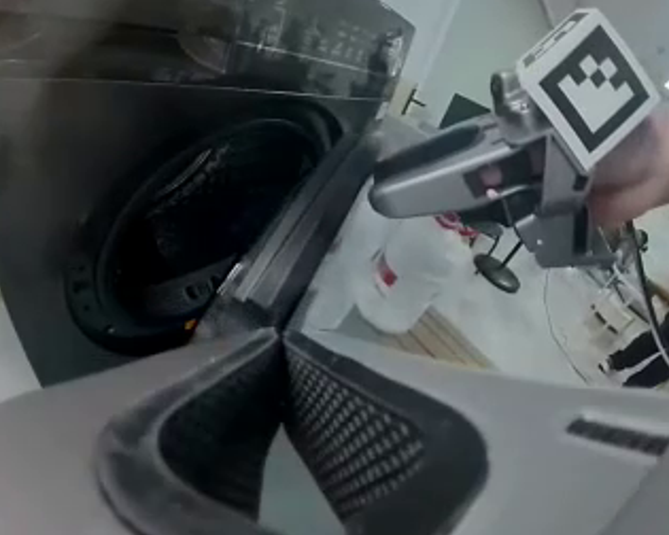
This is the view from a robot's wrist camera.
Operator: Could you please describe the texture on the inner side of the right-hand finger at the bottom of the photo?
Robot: A mesh-like grid of small holes
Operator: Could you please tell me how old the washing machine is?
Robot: I'm sorry, but I can't tell the washing machine's age from a photo.
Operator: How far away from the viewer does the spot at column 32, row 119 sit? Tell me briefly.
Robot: Its depth is about 15.1 centimeters.
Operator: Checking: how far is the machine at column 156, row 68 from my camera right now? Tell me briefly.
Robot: Its depth is about 19.4 centimeters.
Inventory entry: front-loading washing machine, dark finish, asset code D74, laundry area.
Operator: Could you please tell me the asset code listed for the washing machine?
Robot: The asset code is D74.
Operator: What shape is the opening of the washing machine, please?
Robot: The washing machine's opening is round.
